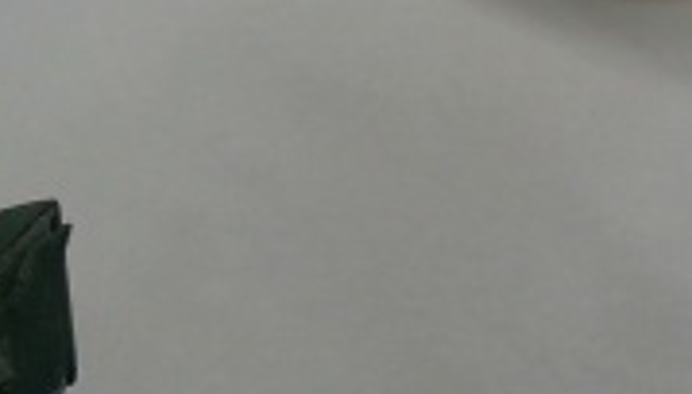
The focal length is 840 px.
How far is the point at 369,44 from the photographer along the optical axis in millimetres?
213

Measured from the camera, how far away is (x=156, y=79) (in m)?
0.205

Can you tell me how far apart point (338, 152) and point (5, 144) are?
0.077m

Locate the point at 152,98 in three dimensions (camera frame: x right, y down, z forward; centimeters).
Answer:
(-4.6, -2.4, 20.2)

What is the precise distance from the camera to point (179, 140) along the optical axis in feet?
0.637

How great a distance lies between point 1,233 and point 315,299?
90mm

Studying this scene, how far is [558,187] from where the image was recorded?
18.8 cm

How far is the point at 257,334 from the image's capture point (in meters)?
0.166

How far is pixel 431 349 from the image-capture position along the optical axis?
16.5cm

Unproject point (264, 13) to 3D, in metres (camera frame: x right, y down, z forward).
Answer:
(-0.021, -0.048, 0.218)

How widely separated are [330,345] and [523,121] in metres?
0.073

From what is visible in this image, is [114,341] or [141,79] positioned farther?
[141,79]

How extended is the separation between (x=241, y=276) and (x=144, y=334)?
0.023 m

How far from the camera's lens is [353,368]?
162 millimetres

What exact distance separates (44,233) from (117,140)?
0.107 meters

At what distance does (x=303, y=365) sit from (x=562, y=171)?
7.4 cm

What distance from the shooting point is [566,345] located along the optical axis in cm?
16.5

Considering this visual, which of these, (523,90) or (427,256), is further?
(523,90)

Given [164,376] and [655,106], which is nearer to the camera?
[164,376]

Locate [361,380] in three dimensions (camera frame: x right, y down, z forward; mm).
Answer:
(3, 35, 161)

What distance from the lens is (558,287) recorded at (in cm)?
17.3
